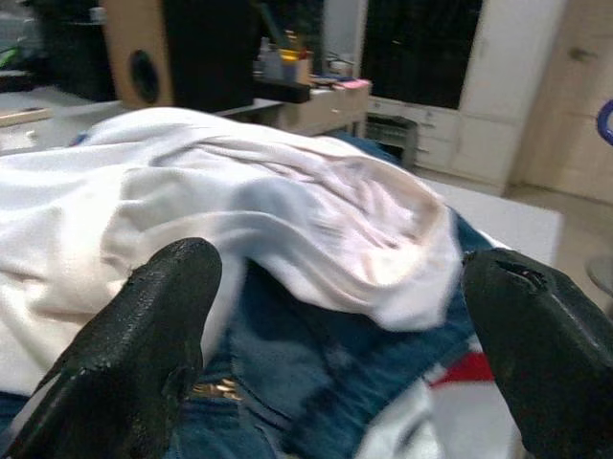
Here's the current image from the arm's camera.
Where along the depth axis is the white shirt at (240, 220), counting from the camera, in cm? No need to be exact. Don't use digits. eighteen centimetres
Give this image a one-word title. Laundry
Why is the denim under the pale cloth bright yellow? It isn't yellow; it's blue.
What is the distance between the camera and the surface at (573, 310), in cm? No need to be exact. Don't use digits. seven centimetres
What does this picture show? A pile of clothes, with white fabric on top of blue denim, lies on a white surface between two black gripper fingers, with a desk and cabinets in the blurry background.
